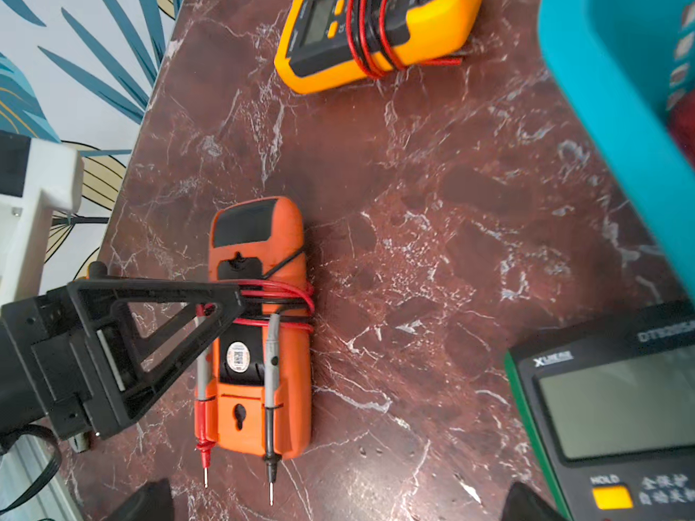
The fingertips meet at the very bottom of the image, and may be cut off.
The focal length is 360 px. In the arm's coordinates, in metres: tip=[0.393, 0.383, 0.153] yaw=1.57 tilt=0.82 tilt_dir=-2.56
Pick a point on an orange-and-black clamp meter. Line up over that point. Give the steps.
Orange-and-black clamp meter: pixel (338, 48)
Going straight down, the gripper lands at: (451, 430)
Offset right in the image: about -0.047 m
Offset up in the image: about 0.225 m
Image right, in the arm's axes = (cos(yaw), sin(yaw)) = (cos(1.57), sin(1.57)) = (0.001, 1.000)
Image up, in the arm's axes = (-sin(yaw), cos(yaw)) = (-1.000, 0.001)
Move = offset right * image right + offset up * image up = -0.047 * (0.001, 1.000) + 0.225 * (-1.000, 0.001) = (-0.225, -0.047) m
Goal = tip + move = (0.393, 0.383) + (-0.225, -0.047) = (0.168, 0.336) m
Distance to move = sqrt((-0.225)^2 + (-0.047)^2) = 0.230 m
Lined up to begin with (within 0.02 m)? 0.230 >= 0.02, so no
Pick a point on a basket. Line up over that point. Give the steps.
Basket: pixel (633, 39)
Going straight down, the gripper lands at: (451, 430)
Offset right in the image: about 0.089 m
Offset up in the image: about 0.139 m
Image right, in the arm's axes = (cos(yaw), sin(yaw)) = (cos(1.57), sin(1.57)) = (0.001, 1.000)
Image up, in the arm's axes = (-sin(yaw), cos(yaw)) = (-1.000, 0.001)
Move = offset right * image right + offset up * image up = 0.089 * (0.001, 1.000) + 0.139 * (-1.000, 0.001) = (-0.139, 0.089) m
Goal = tip + move = (0.393, 0.383) + (-0.139, 0.089) = (0.254, 0.472) m
Distance to move = sqrt((-0.139)^2 + 0.089^2) = 0.165 m
Lined up to begin with (within 0.02 m)? 0.165 >= 0.02, so no
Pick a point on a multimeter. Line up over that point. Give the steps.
Multimeter: pixel (669, 474)
Going straight down, the gripper lands at: (451, 430)
Offset right in the image: about 0.091 m
Offset up in the image: about -0.006 m
Image right, in the arm's axes = (cos(yaw), sin(yaw)) = (cos(1.57), sin(1.57)) = (0.001, 1.000)
Image up, in the arm's axes = (-sin(yaw), cos(yaw)) = (-1.000, 0.001)
Move = offset right * image right + offset up * image up = 0.091 * (0.001, 1.000) + (-0.006) * (-1.000, 0.001) = (0.006, 0.091) m
Goal = tip + move = (0.393, 0.383) + (0.006, 0.091) = (0.399, 0.474) m
Distance to move = sqrt(0.006^2 + 0.091^2) = 0.091 m
Lined up to begin with (within 0.02 m)? 0.091 >= 0.02, so no
